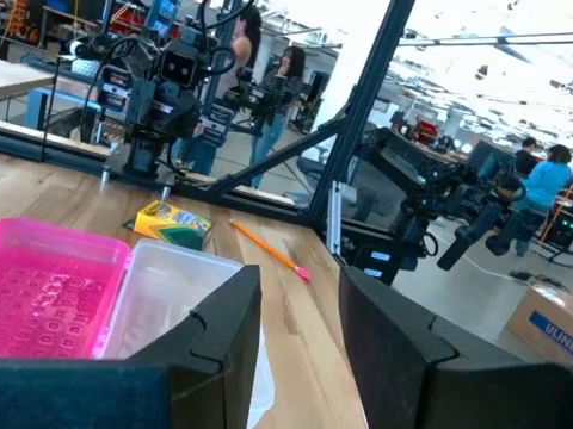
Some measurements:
[INFO] depth at point column 100, row 191: 2 ft
[INFO] measured depth of point column 462, row 291: 11 ft
[INFO] which nearer point column 31, row 110 vs point column 23, row 25: point column 31, row 110
[INFO] Euclidean point column 486, row 53–point column 100, row 191: 14 ft
[INFO] point column 60, row 224/point column 535, row 78 farther from lens: point column 535, row 78
[INFO] point column 486, row 53 distance from lens: 12 ft
[INFO] Euclidean distance point column 462, row 291 to point column 31, row 110: 11 ft
